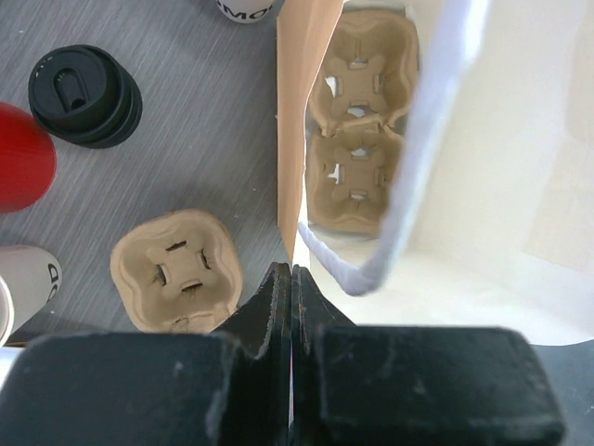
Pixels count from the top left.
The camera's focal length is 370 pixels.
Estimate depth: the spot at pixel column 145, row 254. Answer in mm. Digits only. 341
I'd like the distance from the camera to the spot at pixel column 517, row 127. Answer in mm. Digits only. 241
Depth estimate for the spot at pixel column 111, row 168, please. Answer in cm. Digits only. 36.5
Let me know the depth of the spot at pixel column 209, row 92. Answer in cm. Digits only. 37.5
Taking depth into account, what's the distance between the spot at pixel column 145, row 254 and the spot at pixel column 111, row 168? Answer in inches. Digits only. 3.9
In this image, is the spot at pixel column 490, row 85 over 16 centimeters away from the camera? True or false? true
